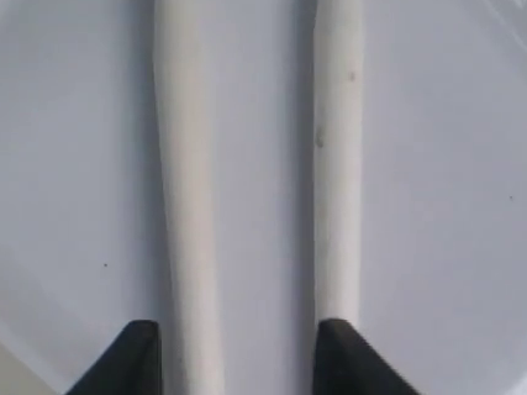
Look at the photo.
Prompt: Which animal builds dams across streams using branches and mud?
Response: Beavers build dams from branches and mud.

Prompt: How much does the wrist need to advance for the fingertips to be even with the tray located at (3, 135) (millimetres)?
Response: 89 millimeters

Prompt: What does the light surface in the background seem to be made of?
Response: It looks like smooth plastic, though the photo doesn't make that certain.

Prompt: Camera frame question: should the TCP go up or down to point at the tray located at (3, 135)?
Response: up

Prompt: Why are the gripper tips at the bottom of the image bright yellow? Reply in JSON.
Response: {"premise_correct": false, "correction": "The gripper tips at the bottom are dark, close to black, not bright yellow."}

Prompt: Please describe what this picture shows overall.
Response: Two long, pale rods or strips run roughly parallel from the top of the view toward the bottom, over a light bluish-grey surface that looks like a tray or plate. Two dark, blurry gripper tips come in at the bottom edge. A few tiny dark specks are scattered about, and a bit of beige shows in the lower left corner.

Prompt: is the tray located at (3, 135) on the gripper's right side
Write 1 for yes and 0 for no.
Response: 0

